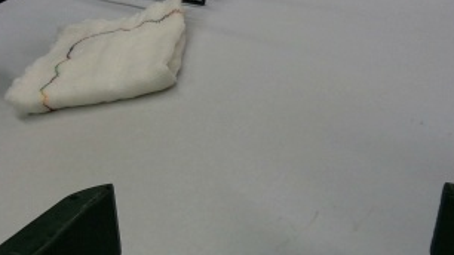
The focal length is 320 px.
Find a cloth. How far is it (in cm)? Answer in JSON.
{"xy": [109, 61], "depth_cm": 26.1}
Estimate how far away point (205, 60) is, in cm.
26.3
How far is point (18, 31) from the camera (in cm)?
40.9
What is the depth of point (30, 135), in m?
0.248
